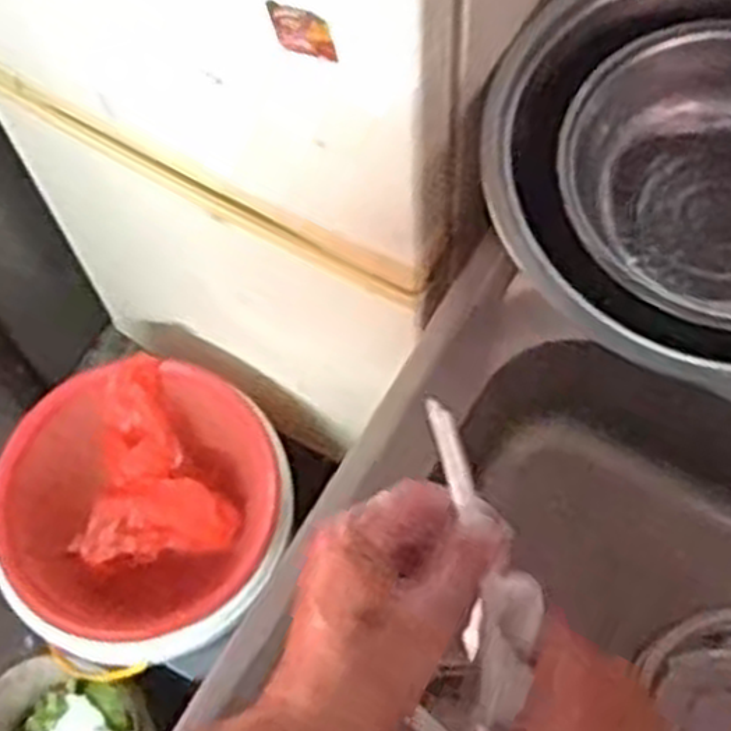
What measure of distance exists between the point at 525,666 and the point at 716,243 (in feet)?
1.422

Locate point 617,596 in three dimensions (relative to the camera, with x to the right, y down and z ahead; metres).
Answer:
(0.203, 0.185, 0.891)

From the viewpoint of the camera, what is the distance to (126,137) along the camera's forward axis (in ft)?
3.181

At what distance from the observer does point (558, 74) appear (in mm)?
768

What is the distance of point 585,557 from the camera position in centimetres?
89.9

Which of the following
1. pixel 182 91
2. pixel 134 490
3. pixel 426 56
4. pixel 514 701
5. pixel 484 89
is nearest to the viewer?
pixel 514 701

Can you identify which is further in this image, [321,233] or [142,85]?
[321,233]

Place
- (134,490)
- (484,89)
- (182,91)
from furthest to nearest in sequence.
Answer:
(134,490)
(182,91)
(484,89)

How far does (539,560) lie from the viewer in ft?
2.962

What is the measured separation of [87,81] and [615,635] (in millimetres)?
631

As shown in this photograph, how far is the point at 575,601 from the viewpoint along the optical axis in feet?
2.937

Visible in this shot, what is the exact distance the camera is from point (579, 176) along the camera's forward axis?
30.61 inches

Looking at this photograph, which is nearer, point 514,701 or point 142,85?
point 514,701

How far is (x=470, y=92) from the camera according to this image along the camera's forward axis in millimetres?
737

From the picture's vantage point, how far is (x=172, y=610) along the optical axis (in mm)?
1230

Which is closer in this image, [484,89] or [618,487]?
[484,89]

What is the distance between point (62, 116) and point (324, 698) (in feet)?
2.337

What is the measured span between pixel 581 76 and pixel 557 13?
48 mm

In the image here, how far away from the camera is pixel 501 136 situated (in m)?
0.741

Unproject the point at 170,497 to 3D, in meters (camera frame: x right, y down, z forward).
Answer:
(-0.221, 0.149, 1.249)

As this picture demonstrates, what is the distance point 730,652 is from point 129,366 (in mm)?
739

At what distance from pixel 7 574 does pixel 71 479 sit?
0.124m

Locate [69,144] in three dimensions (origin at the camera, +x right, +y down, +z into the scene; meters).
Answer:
(-0.329, -0.246, 1.196)
